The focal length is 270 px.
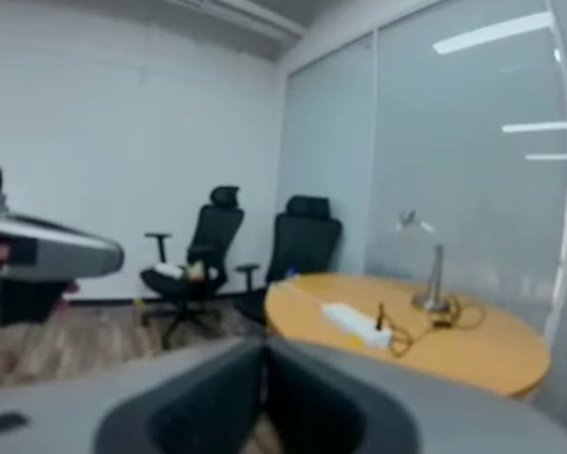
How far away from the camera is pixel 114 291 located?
6.880 feet

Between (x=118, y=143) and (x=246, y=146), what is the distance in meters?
1.203

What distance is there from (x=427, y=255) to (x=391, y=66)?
121.4cm

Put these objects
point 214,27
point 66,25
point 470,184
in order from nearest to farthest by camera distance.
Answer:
point 470,184
point 66,25
point 214,27

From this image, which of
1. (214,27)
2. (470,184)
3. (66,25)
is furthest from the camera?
(214,27)

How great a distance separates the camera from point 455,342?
27.35 inches

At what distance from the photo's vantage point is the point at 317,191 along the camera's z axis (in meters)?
2.160

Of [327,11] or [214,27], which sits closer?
[327,11]

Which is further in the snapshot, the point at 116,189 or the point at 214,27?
the point at 214,27

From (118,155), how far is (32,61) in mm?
1160

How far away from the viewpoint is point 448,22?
116.9 centimetres

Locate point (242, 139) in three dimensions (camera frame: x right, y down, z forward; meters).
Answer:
(-0.401, -0.865, 2.533)

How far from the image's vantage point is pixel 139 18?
6.079 feet

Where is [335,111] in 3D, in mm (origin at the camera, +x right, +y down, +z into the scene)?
(418, -909, 1986)

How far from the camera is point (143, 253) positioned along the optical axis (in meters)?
2.187

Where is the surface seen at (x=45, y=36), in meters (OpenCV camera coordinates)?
(-2.031, -1.610, 1.448)

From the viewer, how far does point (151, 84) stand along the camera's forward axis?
2028 mm

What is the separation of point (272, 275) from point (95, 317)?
151.1cm

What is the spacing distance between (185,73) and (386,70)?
5.788ft

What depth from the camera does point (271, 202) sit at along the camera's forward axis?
2.772 meters

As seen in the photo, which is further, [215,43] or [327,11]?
[215,43]

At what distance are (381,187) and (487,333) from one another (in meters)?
1.077

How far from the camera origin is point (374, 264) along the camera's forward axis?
1.679m
